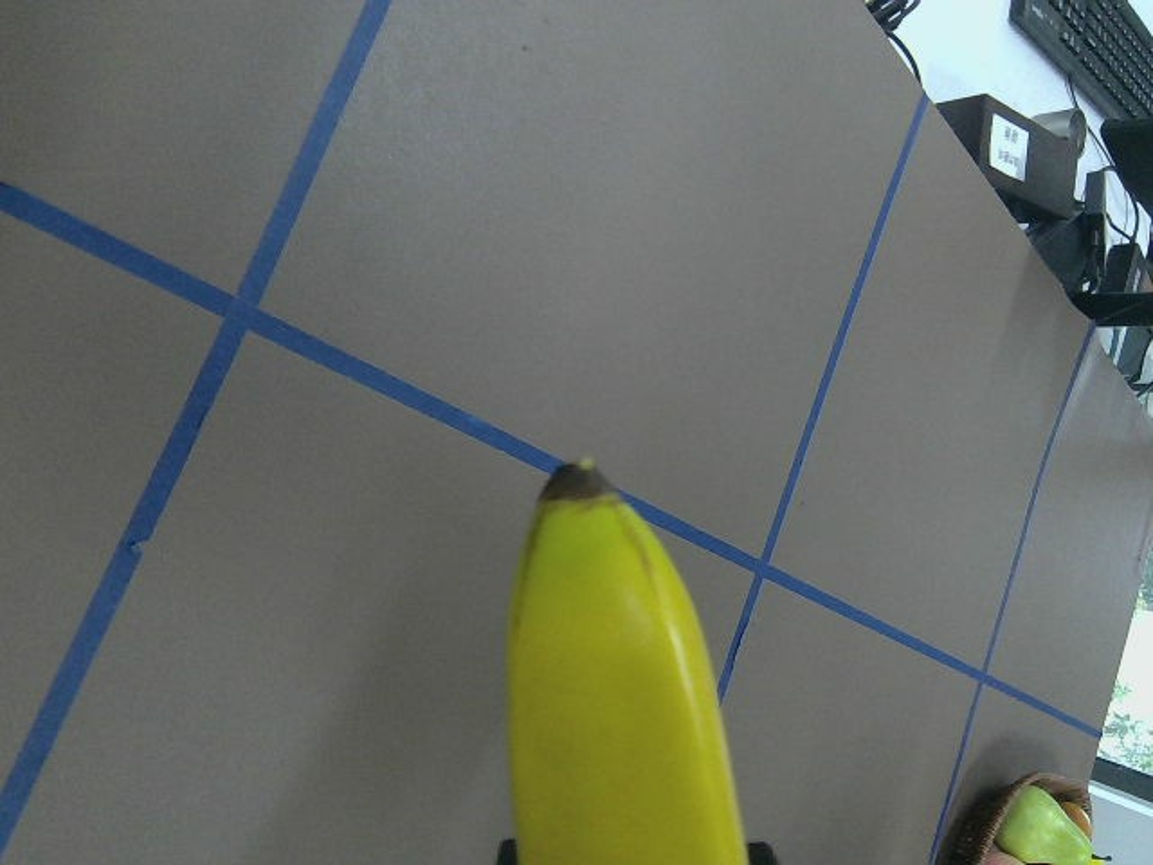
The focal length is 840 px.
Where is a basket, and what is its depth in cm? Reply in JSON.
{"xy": [975, 837], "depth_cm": 84.0}
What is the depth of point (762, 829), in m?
0.631
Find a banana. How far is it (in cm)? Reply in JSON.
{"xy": [618, 748], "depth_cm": 12.4}
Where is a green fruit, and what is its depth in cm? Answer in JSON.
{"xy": [1038, 833], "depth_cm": 81.7}
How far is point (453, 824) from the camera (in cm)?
45.1
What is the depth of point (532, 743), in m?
0.132
